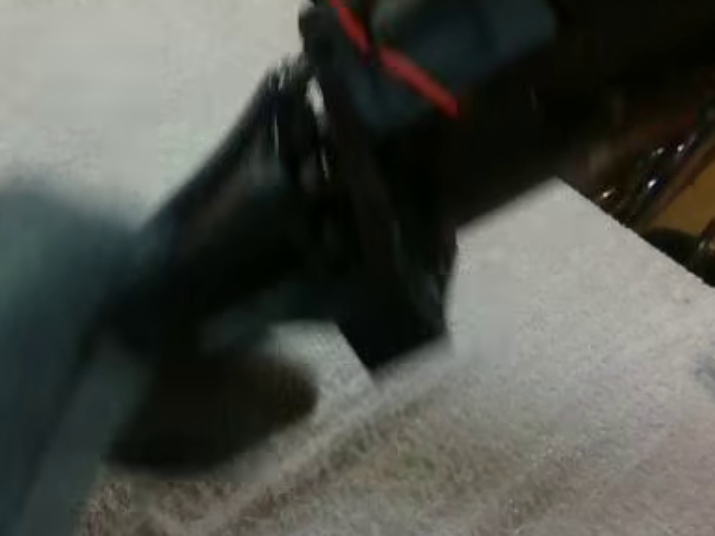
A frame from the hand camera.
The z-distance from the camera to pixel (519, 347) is 0.550 m.
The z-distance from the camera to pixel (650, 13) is 0.270 m.
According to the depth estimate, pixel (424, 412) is 0.503 m from the camera.
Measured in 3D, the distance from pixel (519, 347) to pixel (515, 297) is 0.033 m.
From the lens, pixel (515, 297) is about 0.573 m away.
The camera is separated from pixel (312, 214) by 0.288 m.
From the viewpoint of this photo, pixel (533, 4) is 0.271 m away.
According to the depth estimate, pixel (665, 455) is 0.535 m from the camera.
